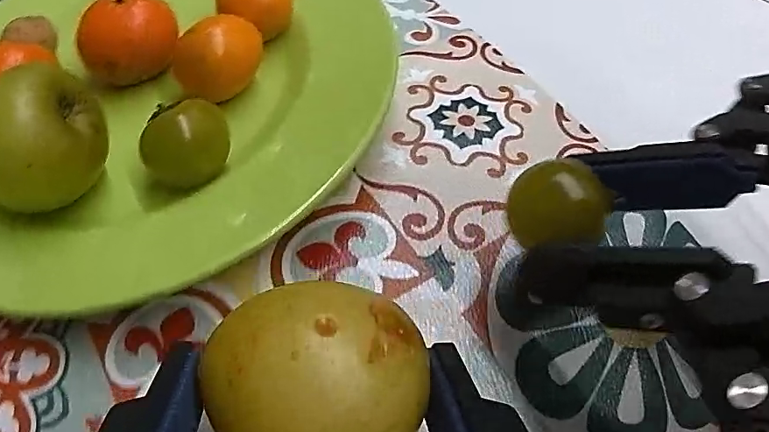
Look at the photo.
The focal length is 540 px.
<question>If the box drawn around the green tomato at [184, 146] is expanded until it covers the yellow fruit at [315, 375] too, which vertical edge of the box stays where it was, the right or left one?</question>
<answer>Left</answer>
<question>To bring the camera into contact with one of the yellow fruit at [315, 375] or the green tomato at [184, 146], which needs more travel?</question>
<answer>The green tomato</answer>
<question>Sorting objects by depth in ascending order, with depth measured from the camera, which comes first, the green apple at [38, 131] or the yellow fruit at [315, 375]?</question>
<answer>The yellow fruit</answer>
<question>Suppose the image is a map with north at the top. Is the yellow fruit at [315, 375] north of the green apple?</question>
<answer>No</answer>
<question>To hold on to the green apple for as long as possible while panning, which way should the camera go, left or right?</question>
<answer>Left</answer>
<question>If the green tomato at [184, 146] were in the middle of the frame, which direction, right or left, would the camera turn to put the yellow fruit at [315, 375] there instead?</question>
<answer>Right</answer>
